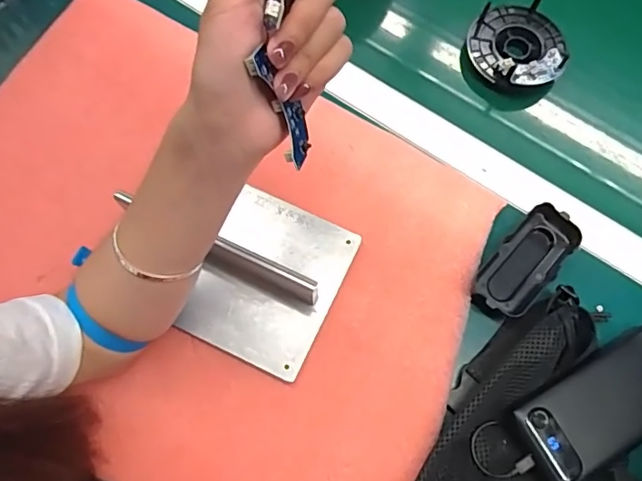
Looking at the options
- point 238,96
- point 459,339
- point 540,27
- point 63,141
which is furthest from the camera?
point 540,27

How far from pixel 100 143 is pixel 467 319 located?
378 mm

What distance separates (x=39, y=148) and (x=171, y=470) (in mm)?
315

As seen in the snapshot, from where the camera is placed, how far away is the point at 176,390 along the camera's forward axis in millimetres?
423

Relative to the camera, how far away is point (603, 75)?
3.044 ft

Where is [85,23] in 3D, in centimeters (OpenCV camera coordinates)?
(-23.5, -21.7, 52.1)

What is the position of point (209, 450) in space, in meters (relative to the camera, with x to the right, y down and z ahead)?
(-0.090, 0.171, 0.413)

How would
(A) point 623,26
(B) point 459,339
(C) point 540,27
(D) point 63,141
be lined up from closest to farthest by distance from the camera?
(B) point 459,339, (D) point 63,141, (C) point 540,27, (A) point 623,26

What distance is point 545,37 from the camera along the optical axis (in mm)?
536

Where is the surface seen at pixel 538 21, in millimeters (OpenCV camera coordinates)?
(232, -233, 541)

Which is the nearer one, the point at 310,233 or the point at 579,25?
the point at 310,233

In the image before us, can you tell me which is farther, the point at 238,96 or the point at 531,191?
the point at 531,191

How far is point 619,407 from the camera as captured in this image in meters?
0.403

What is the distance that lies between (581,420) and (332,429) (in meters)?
0.200

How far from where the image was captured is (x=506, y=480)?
41.1 cm

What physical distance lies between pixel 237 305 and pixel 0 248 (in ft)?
0.712

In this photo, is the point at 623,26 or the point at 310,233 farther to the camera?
the point at 623,26

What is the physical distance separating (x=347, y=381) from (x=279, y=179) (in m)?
0.197

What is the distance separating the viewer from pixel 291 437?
0.417 m

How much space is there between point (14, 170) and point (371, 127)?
33.4cm

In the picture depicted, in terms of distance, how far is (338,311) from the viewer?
1.464ft

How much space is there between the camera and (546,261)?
459mm

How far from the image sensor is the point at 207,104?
256 millimetres
